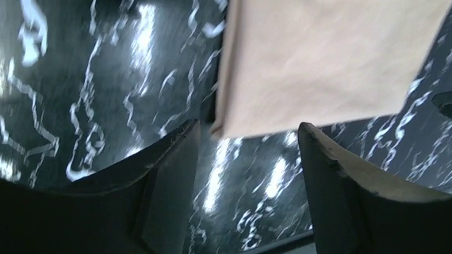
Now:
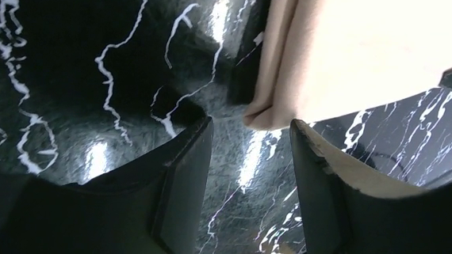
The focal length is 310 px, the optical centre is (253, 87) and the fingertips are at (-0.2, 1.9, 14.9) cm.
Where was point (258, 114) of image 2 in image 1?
[216, 130]
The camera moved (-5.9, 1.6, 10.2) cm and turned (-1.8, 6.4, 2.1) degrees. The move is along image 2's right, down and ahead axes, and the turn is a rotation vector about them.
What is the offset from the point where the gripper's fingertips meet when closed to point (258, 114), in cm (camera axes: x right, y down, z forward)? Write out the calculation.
In image 1: (216, 130)
Lens distortion: small
Corrected for the turn = (216, 130) rotated by (1.8, -6.4, -2.1) degrees = (182, 123)
Disparity in x = 182 - 258 = -76 px
Pixels from centre = 182 - 253 = -71 px
Depth = (focal length * move right - pixels from centre * move ahead) / disparity = (310 * (-5.9) - (-71) * 10.2) / (-76) = (-1829 - (-724.2)) / (-76) = -1104.8 / (-76) = 14.5 cm
Right of the camera = (x - centre x) * depth / focal length = (258 - 253) * 14.5 / 310 = 0.2 cm
Down from the camera = (y - centre y) * depth / focal length = (114 - 87) * 14.5 / 310 = 1.3 cm
From the fingertips = (right, down, depth) - fingertips = (0.2, 1.3, 14.5) - (-0.2, 1.9, 14.9) = (0.4, -0.6, -0.4) cm
Between the fingers? yes
